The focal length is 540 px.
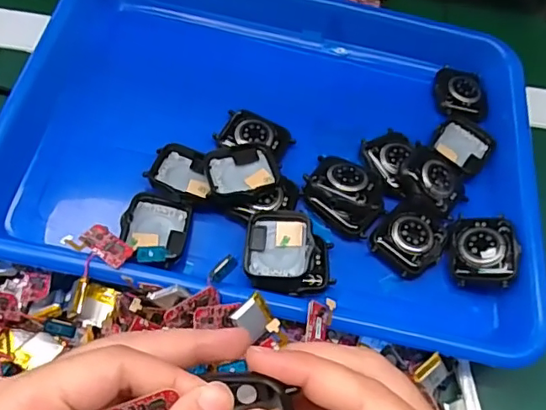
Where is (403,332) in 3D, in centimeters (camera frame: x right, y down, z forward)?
(7.0, 6.9, 29.9)

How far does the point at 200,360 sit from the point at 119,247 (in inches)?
3.75

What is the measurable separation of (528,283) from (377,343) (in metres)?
0.094

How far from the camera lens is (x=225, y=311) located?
0.855 feet

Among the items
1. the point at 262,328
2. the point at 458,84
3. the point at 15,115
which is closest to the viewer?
the point at 262,328

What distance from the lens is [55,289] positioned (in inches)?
11.13

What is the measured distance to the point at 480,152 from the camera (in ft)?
1.221

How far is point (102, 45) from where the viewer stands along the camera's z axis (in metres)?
0.355

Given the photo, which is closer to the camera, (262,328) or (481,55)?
(262,328)

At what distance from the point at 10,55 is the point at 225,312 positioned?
10.49 inches

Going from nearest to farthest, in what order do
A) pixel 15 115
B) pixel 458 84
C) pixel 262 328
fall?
pixel 262 328 → pixel 15 115 → pixel 458 84

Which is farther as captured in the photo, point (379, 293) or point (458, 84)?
point (458, 84)

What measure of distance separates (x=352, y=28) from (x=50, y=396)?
0.334 metres

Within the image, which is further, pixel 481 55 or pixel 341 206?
pixel 481 55

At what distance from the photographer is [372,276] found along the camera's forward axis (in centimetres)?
32.1

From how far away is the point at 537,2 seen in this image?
1739mm

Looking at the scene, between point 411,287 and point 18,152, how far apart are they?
0.245m

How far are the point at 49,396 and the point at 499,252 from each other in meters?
0.251

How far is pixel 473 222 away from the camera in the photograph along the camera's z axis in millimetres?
331

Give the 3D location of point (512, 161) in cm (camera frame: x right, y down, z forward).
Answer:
(15.6, -2.9, 35.9)

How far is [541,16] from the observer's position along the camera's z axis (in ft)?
5.872

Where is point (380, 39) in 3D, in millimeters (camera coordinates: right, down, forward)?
(82, -125, 409)

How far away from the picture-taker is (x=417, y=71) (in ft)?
1.345
